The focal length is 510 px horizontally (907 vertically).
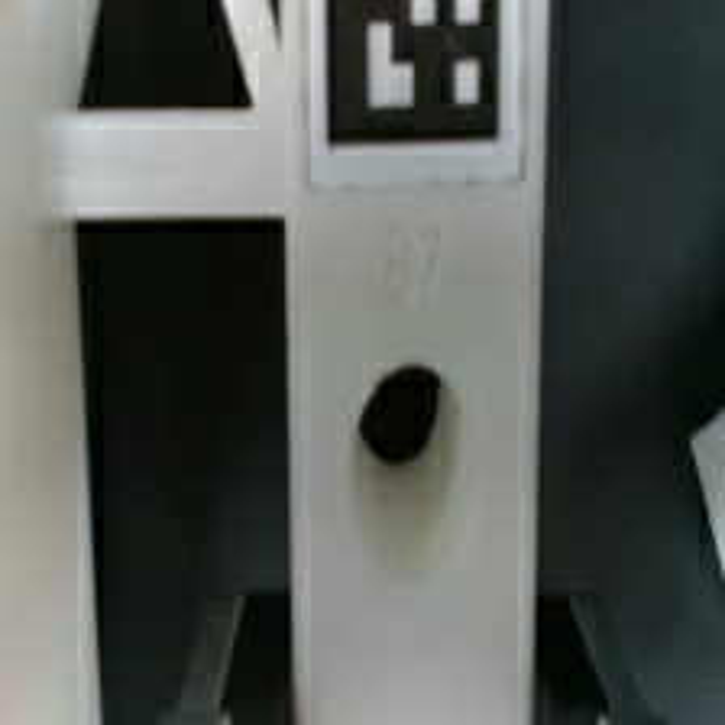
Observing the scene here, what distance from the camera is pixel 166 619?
9.4cm

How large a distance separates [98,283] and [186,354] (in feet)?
0.054

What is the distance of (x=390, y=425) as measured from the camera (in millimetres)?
89

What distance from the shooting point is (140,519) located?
0.304 ft

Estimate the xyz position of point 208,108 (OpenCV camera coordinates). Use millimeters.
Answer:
(-27, -24, 87)

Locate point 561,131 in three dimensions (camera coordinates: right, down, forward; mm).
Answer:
(32, -21, 86)

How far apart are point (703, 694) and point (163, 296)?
0.105 metres

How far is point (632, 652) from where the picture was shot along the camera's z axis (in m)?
0.093

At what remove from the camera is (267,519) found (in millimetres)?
92

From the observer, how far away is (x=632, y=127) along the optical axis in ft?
0.281

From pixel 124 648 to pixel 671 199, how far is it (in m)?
0.106

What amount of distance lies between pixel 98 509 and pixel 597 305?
0.090 m

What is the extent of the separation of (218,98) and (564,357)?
0.211ft

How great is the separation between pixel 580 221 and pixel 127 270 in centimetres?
7.8

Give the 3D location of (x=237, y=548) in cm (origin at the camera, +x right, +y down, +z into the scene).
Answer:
(-2.3, 2.0, 9.3)

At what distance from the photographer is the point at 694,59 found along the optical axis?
8.5cm

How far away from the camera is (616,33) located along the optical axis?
0.085 metres

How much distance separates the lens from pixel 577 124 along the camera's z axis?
0.281ft
